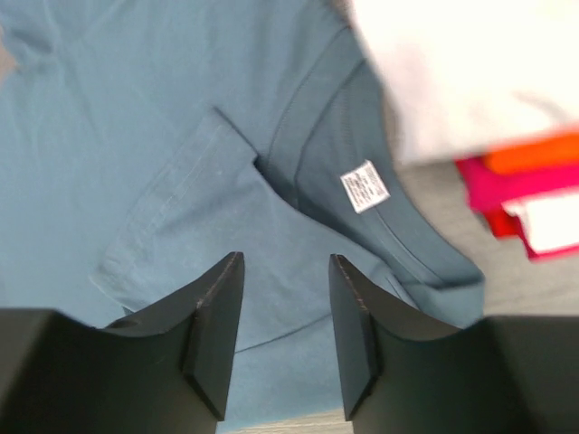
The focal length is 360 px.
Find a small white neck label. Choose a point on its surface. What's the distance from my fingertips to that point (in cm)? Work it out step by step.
Where the fingertips would meet: at (284, 259), depth ≈ 14.9 cm
Small white neck label: at (365, 187), depth ≈ 23.3 cm
Forward = object depth − fingertip depth = 23.3 − 14.9 = 8.4 cm
Right of the fingertips ≈ 5.2 cm
Down from the fingertips ≈ -3.7 cm
Total distance = √(forward² + right² + down²) = √(8.4² + 5.2² + (-3.7)²) = 10.5 cm
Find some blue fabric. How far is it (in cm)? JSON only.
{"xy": [179, 133], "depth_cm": 27.9}
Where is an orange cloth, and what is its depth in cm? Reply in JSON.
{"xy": [554, 151], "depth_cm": 11.1}
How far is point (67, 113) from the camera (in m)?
0.317
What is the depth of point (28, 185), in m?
0.352
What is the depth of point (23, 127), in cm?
34.1
